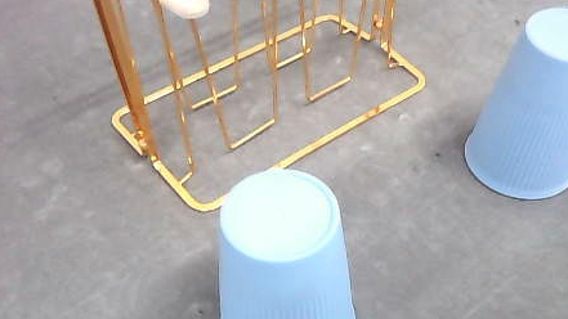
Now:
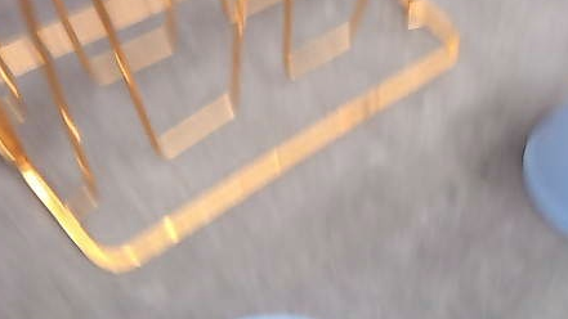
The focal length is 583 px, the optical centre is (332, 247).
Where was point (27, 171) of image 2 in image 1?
[156, 162]
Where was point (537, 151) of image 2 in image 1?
[471, 139]
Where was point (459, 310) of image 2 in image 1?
[416, 233]
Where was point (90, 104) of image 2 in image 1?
[190, 125]
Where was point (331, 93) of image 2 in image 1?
[338, 113]
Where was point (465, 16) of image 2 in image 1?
[431, 63]
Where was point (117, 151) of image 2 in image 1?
[206, 150]
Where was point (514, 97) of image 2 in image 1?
[462, 110]
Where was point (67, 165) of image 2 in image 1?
[177, 158]
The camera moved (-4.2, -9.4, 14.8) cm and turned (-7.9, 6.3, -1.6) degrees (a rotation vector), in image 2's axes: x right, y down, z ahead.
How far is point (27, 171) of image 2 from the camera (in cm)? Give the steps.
Same point in image 1: (156, 162)
Lens distortion: small
Without the rotation = (156, 162) rotated by (7.9, -6.3, 1.6) degrees = (80, 66)
Parallax in y = 66 - 171 = -105 px
Pixels from centre = 66 - 247 = -181 px
Depth = (focal length * move down - pixels from centre * move ahead) / parallax = (583 * (-9.4) - (-181) * 14.8) / (-105) = (-5480.2 - (-2678.8)) / (-105) = -2801.4 / (-105) = 26.7 cm
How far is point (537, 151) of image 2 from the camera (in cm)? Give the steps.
Same point in image 1: (471, 139)
Lens distortion: small
Without the rotation = (471, 139) rotated by (7.9, -6.3, 1.6) degrees = (412, 59)
Parallax in x = 412 - 537 = -125 px
Pixels from centre = 412 - 332 = 80 px
Depth = (focal length * move right - pixels from centre * move ahead) / parallax = (583 * (-4.2) - 80 * 14.8) / (-125) = (-2448.6 - 1184) / (-125) = -3632.6 / (-125) = 29.1 cm
